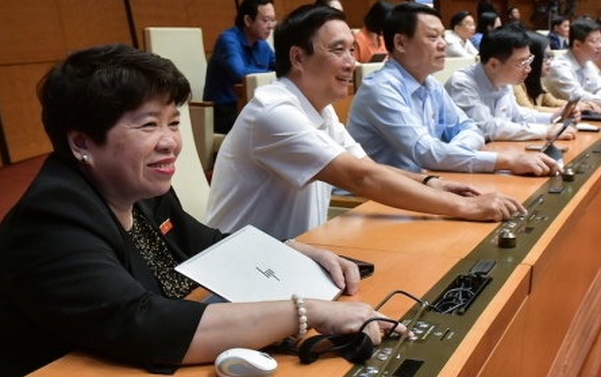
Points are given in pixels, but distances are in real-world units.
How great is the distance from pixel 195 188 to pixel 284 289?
1255 millimetres

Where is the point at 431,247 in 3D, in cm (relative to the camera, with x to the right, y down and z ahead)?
(25, 12, 155)

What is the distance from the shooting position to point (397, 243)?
5.21 ft

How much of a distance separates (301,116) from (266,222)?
0.31m

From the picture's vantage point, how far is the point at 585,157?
2510 mm

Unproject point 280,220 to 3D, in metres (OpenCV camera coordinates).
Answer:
(-0.05, 0.08, 2.00)

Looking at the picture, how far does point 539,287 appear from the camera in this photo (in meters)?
1.48

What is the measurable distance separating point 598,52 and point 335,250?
3.67 meters

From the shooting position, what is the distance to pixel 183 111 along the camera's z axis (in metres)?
2.37

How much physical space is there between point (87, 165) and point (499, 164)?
1.47 metres

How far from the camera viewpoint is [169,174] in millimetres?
1168

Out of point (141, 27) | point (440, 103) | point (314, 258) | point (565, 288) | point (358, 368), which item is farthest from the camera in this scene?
point (141, 27)

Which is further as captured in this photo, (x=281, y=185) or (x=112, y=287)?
(x=281, y=185)

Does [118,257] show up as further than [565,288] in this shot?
No

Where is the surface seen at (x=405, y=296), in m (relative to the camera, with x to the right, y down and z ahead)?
(0.17, 0.17, 1.26)

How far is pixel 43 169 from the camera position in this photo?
1.14 m

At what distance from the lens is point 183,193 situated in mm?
2322

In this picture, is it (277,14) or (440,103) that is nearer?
(440,103)

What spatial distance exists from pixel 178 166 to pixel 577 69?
124 inches

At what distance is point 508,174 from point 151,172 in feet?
4.66

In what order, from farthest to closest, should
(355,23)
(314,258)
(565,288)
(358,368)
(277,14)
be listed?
(355,23) → (277,14) → (565,288) → (314,258) → (358,368)

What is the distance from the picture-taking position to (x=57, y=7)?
16.5 ft

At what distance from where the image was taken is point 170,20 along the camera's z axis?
246 inches
